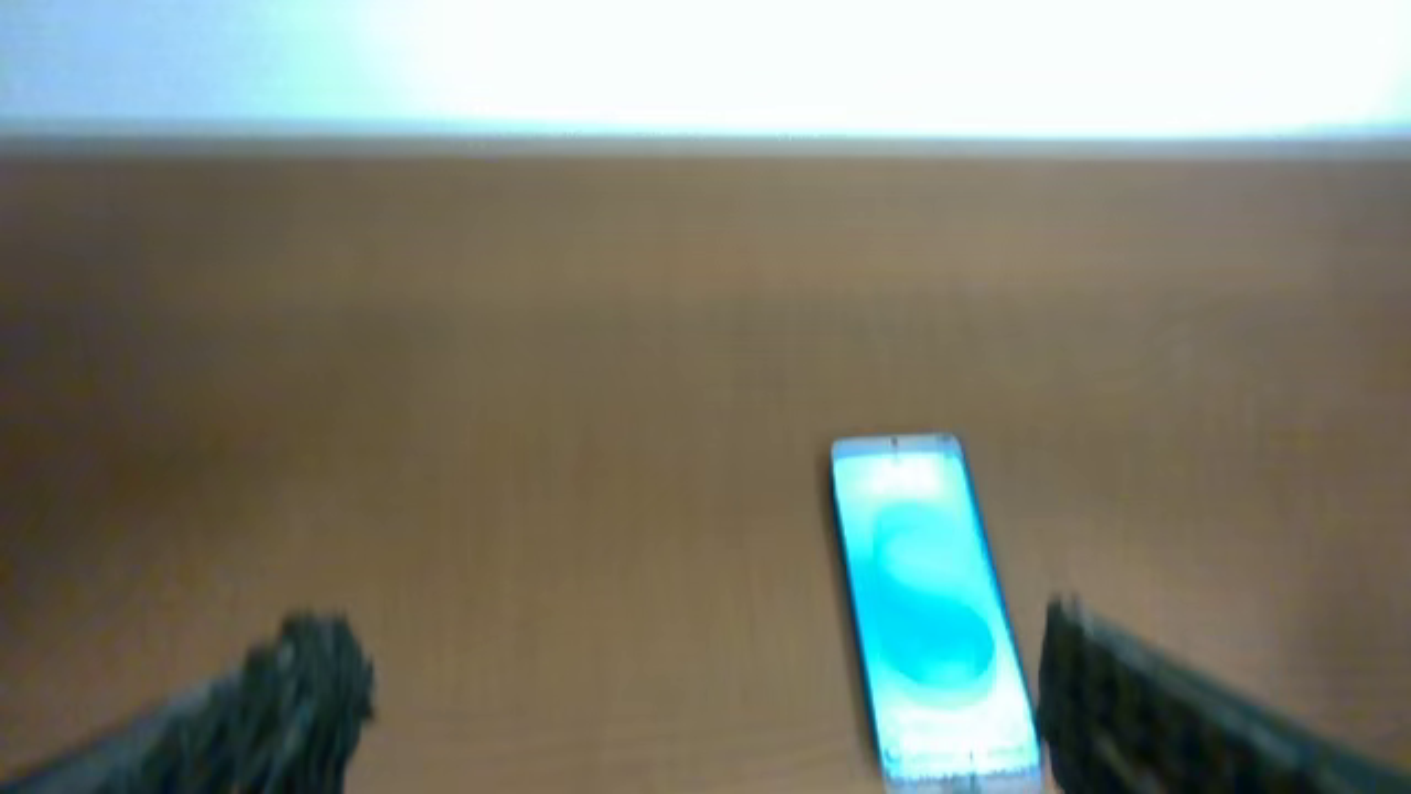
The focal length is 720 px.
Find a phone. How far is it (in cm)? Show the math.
Location: (942, 673)
Opposite edges: (858, 628), (1002, 599)
Size in pixels = sqrt((1002 - 858)^2 + (628 - 599)^2) = 147 px
Actual size ≈ 7.4 cm
Distance from the camera = focal length * actual size / size in pixels = 720 * 7.4 / 147 = 36.2 cm
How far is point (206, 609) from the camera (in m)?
0.335
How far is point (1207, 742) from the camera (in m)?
0.066
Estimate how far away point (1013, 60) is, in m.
0.484
